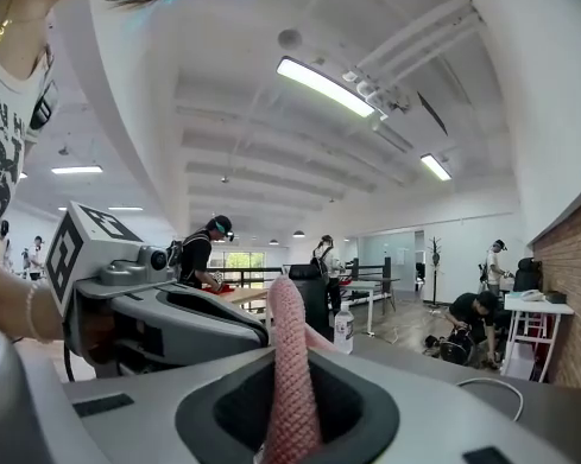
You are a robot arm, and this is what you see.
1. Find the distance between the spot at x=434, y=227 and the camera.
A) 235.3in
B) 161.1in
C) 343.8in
B
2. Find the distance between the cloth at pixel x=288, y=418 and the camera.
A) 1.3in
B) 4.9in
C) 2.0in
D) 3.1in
C
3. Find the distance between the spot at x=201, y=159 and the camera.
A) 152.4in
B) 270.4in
A
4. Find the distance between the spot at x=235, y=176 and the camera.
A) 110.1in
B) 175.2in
B
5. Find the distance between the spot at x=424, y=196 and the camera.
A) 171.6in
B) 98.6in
A
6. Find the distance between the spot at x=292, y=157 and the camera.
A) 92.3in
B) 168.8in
B
